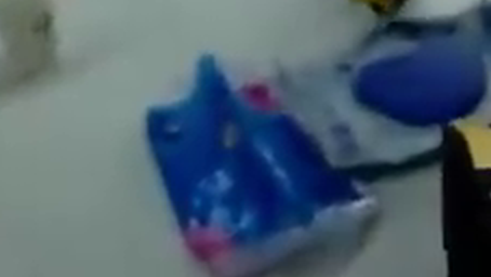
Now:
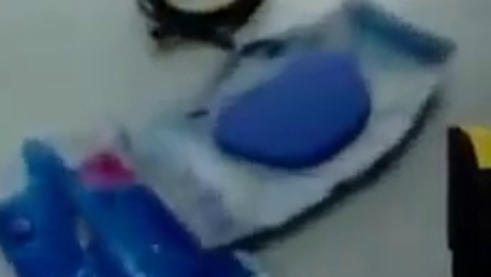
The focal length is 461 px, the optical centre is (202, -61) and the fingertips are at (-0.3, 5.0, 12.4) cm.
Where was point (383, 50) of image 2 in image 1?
out of view
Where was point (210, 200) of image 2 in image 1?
[343, 131]
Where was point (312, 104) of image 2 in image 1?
[436, 78]
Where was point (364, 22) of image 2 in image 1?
out of view
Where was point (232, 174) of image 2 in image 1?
[362, 117]
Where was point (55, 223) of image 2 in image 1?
[204, 128]
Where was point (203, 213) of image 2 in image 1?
[335, 139]
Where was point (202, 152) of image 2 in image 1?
[341, 96]
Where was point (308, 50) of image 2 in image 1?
[442, 36]
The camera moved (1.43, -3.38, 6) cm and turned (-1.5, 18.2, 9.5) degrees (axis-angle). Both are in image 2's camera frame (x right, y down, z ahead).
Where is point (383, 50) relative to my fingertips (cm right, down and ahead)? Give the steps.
Same point in image 1: out of view, so can't triangulate
Depth: about 30.3 cm
Right of the camera: about 12.9 cm
Down from the camera: about 7.9 cm
From the fingertips = (right, down, depth) - fingertips = (12.9, 7.9, 30.3) - (-0.3, 5.0, 12.4) = (13.2, 2.9, 17.9) cm
Between the fingers? no
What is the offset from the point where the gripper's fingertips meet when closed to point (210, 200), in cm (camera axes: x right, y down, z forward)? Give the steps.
Same point in image 1: (343, 131)
Lens distortion: too large to triangulate
Depth: about 20.7 cm
Right of the camera: about 0.4 cm
Down from the camera: about 13.2 cm
From the fingertips = (right, down, depth) - fingertips = (0.4, 13.2, 20.7) - (-0.3, 5.0, 12.4) = (0.7, 8.2, 8.3) cm
Between the fingers? no
